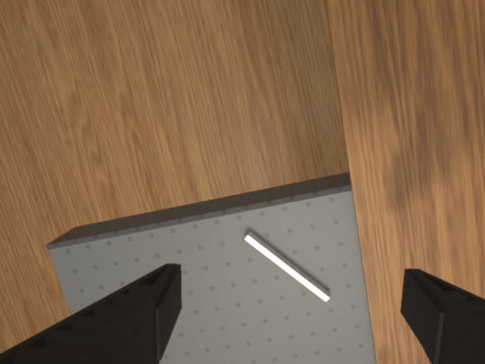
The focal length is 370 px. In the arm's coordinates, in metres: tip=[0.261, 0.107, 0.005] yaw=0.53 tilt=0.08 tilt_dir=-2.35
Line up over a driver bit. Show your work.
Driver bit: pixel (287, 266)
Spot straight below the gripper: (293, 234)
Offset right in the image ≈ -0.002 m
Offset up in the image ≈ -0.013 m
Image right, in the arm's axes = (cos(yaw), sin(yaw)) = (cos(0.53), sin(0.53)) = (0.863, 0.506)
Image up, in the arm's axes = (-sin(yaw), cos(yaw)) = (-0.506, 0.863)
Move = offset right × image right + offset up × image up = -0.002 × (0.863, 0.506) + (-0.013) × (-0.506, 0.863) = (0.005, -0.012) m
Goal = tip + move = (0.261, 0.107) + (0.005, -0.012) = (0.266, 0.095) m
Distance to move = √(0.005² + (-0.012)²) = 0.013 m
Lined up before moving (within 0.02 m)? 0.013 < 0.02, so yes
